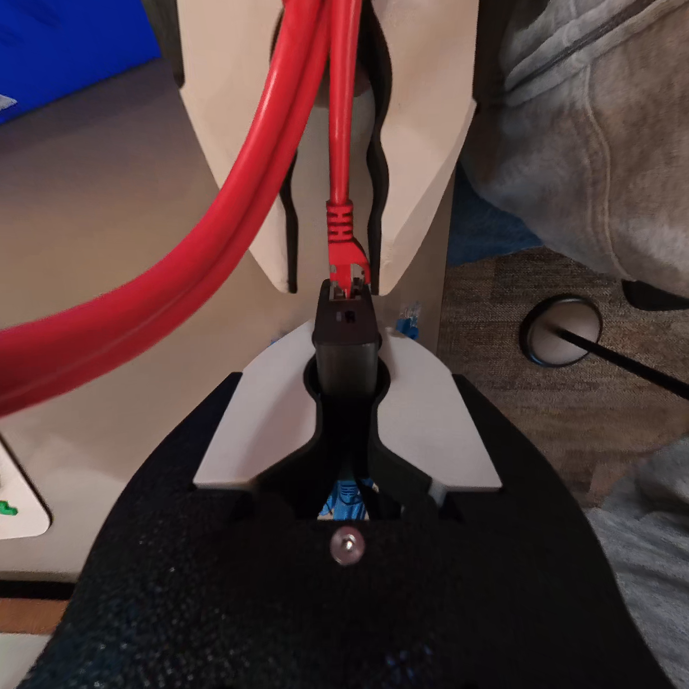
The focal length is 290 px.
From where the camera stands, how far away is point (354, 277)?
0.103 meters

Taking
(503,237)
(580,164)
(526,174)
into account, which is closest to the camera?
(580,164)

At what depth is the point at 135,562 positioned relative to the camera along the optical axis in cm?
5.0

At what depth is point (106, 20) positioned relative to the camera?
0.473ft

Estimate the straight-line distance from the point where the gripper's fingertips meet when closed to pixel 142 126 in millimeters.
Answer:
201

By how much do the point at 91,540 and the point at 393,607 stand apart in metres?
0.451

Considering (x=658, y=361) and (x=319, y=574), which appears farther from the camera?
(x=658, y=361)

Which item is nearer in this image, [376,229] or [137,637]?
[137,637]

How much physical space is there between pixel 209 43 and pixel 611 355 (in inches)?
38.75

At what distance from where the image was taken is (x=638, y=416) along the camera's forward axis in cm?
104.5

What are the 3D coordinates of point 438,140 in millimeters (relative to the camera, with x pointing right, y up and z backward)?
(25, 54, -76)

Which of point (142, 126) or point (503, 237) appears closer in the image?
point (142, 126)

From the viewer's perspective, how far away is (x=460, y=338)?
3.186ft

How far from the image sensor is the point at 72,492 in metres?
0.307

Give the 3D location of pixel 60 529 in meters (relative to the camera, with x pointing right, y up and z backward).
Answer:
(-0.319, -0.208, -0.325)

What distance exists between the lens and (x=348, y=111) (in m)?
0.074

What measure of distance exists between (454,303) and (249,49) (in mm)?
946

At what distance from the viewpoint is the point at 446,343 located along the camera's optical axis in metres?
0.978

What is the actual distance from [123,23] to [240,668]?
257mm

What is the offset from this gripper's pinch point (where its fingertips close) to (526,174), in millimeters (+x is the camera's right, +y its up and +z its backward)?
(112, 95, -34)

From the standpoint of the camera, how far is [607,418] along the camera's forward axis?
1051 mm

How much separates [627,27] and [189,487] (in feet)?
0.645

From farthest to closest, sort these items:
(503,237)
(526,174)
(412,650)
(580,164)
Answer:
(503,237)
(526,174)
(580,164)
(412,650)

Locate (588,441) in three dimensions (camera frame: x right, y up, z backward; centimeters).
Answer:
(91.5, -36.4, -108.4)

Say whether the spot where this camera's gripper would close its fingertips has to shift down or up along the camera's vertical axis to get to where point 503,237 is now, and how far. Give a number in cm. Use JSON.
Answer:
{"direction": "up", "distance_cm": 12.2}

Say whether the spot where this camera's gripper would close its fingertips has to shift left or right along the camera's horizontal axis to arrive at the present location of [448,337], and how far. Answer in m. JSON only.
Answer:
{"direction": "right", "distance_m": 0.349}

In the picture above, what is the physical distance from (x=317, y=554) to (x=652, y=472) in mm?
275
